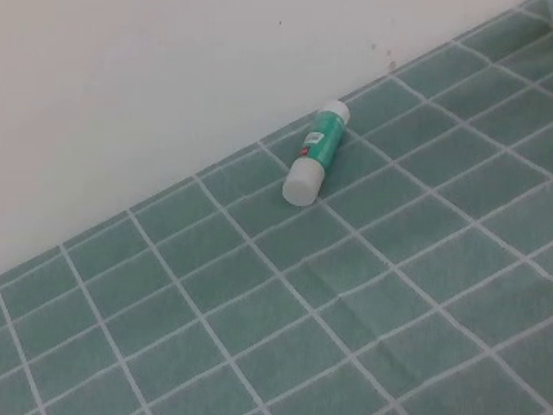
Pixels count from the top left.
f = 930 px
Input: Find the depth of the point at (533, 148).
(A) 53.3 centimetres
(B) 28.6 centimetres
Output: (A) 53.3 centimetres
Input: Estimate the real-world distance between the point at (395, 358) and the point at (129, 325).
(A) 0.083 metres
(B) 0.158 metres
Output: (B) 0.158 metres
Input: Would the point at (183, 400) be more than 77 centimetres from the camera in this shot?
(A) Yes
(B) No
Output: (B) No
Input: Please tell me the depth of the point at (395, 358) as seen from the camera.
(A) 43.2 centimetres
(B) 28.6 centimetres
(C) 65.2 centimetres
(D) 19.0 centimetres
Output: (A) 43.2 centimetres
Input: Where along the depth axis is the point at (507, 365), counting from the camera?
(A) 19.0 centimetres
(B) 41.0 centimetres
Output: (B) 41.0 centimetres
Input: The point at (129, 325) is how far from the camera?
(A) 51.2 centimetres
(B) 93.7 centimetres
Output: (A) 51.2 centimetres
